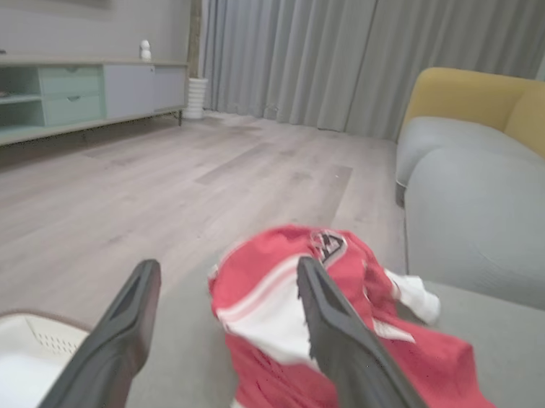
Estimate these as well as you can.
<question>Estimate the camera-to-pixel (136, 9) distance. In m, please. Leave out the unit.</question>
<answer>2.77</answer>
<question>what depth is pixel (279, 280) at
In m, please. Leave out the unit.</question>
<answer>0.27</answer>
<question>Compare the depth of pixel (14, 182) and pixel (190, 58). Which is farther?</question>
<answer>pixel (190, 58)</answer>
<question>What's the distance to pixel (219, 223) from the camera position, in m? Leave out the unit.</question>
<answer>1.40</answer>
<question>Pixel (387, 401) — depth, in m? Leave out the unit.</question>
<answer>0.06</answer>
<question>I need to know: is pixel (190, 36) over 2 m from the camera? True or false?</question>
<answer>true</answer>
